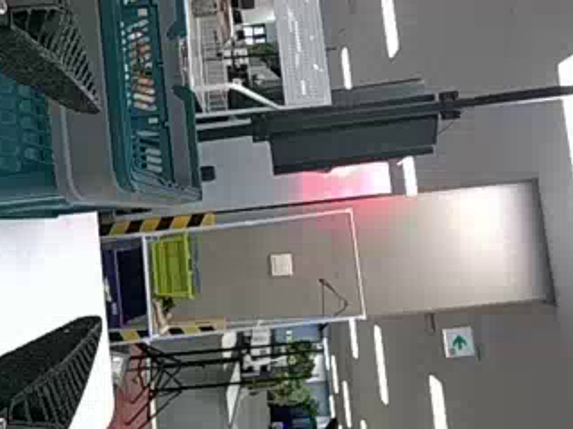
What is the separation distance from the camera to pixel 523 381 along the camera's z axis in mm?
2612

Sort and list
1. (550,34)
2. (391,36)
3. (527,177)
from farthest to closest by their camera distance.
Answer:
(391,36) > (527,177) > (550,34)

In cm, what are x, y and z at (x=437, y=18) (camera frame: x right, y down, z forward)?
(128.1, -167.3, 338.7)

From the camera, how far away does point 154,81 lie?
1.899 feet

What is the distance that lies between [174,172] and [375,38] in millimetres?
5163

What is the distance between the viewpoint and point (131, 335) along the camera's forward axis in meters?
2.041

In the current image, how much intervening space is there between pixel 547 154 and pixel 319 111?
4.899 ft

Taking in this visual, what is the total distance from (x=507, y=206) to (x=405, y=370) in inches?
110.19

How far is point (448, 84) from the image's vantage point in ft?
10.809

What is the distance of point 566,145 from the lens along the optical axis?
2140mm

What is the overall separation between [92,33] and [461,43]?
3352mm

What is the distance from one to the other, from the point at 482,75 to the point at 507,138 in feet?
1.712

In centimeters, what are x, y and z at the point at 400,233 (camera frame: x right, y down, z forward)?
(66.1, 11.0, 233.9)

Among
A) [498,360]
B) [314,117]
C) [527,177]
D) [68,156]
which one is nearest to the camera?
[68,156]

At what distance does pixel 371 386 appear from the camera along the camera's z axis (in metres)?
5.144

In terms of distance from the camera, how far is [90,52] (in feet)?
0.948

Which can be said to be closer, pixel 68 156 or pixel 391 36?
pixel 68 156

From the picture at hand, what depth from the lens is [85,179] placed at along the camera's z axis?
29.1 centimetres

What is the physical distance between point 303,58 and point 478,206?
55.60 inches

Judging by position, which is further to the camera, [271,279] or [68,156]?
[271,279]

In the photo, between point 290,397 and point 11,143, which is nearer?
point 11,143

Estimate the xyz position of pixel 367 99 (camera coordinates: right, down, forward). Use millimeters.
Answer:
(344, -495, 1689)

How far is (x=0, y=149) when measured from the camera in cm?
30.2
